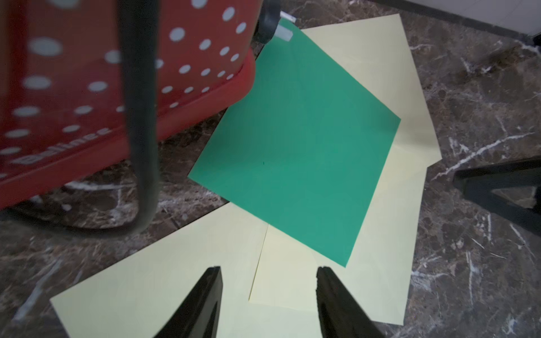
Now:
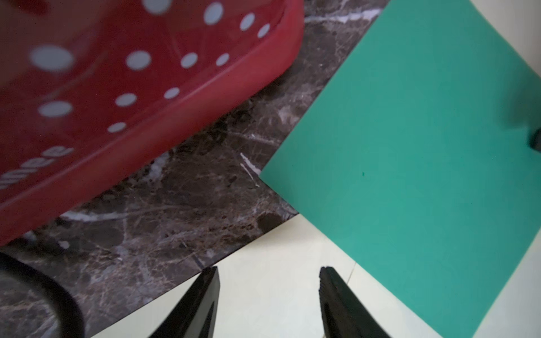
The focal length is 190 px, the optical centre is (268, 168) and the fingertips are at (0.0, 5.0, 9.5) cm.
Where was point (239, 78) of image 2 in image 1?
[213, 100]
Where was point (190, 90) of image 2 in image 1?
[183, 104]
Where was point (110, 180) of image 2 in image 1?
[118, 157]
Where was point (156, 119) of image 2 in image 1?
[160, 119]
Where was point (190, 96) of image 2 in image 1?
[182, 108]
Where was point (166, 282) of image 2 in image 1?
[149, 238]
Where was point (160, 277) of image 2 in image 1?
[144, 234]
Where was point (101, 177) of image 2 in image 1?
[115, 153]
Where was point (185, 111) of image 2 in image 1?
[178, 116]
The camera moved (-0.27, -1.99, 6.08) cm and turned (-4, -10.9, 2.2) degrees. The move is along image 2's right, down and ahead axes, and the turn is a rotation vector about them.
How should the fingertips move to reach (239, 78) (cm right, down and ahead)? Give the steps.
In image 1: (213, 100)
Lens distortion: small
Corrected for the turn = (213, 100) rotated by (4, 10.9, -2.2) degrees = (247, 89)
Parallax in y = 89 - 78 = 11 px
Pixels from centre = 89 - 168 = -79 px
Depth = (focal length * move down - pixels from centre * move ahead) / parallax = (190 * (-1.99) - (-79) * 6.08) / 11 = (-378.1 - (-480.32)) / 11 = 102.22 / 11 = 9.3 cm
Right of the camera ≈ -1.4 cm
Down from the camera ≈ -4.1 cm
From the fingertips = (right, down, depth) - fingertips = (-1.4, -4.1, 9.3) - (0.0, 5.0, 9.5) = (-1.4, -9.1, -0.2) cm
Between the fingers? no
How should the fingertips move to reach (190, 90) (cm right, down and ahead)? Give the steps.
In image 1: (183, 104)
Lens distortion: small
Corrected for the turn = (183, 104) rotated by (4, 10.9, -2.2) degrees = (219, 96)
Parallax in x = 219 - 190 = 29 px
Pixels from centre = 219 - 268 = -49 px
Depth = (focal length * move right - pixels from centre * move ahead) / parallax = (190 * (-0.27) - (-49) * 6.08) / 29 = (-51.3 - (-297.92)) / 29 = 246.62 / 29 = 8.5 cm
Right of the camera ≈ -3.5 cm
Down from the camera ≈ -3.3 cm
From the fingertips = (right, down, depth) - fingertips = (-3.5, -3.3, 8.5) - (0.0, 5.0, 9.5) = (-3.5, -8.3, -1.0) cm
Between the fingers? no
